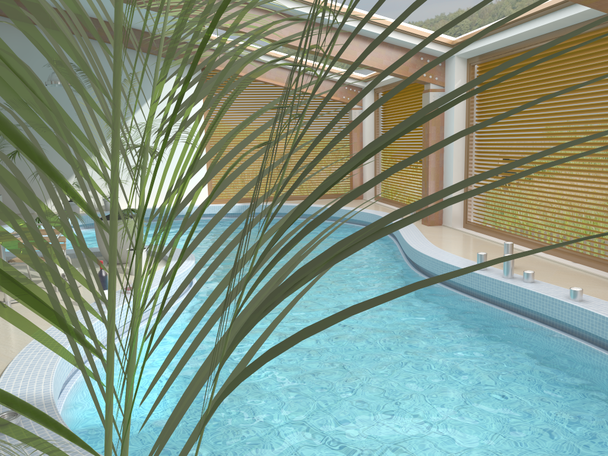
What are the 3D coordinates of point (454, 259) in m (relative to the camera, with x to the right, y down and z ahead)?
(1.95, 0.41, 6.83)

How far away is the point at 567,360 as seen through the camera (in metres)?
4.48

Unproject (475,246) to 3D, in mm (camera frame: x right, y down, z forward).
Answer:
(2621, 277, 8057)

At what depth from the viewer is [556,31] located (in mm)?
6944

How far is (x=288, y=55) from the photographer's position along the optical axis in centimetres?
86

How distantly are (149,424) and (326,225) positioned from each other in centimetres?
873

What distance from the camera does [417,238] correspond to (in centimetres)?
832

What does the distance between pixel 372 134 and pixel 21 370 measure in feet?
38.7

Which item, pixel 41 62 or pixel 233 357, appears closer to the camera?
pixel 233 357

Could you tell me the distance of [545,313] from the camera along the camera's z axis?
17.2ft

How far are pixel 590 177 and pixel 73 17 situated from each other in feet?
23.9

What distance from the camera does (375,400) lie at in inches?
152

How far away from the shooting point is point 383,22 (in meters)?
8.74

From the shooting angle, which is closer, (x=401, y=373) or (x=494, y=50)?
(x=401, y=373)

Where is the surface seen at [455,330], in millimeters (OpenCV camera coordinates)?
(1512, 1021, 5247)

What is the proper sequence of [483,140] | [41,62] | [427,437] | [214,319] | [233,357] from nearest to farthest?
[214,319]
[427,437]
[233,357]
[483,140]
[41,62]

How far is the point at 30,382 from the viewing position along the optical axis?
3542mm

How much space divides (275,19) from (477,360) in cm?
667

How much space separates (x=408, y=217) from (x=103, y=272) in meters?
5.44

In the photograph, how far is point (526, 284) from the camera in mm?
5588

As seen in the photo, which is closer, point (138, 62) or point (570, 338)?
point (570, 338)

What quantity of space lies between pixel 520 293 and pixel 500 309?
0.39 meters

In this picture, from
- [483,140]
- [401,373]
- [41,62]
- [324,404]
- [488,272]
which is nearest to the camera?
[324,404]
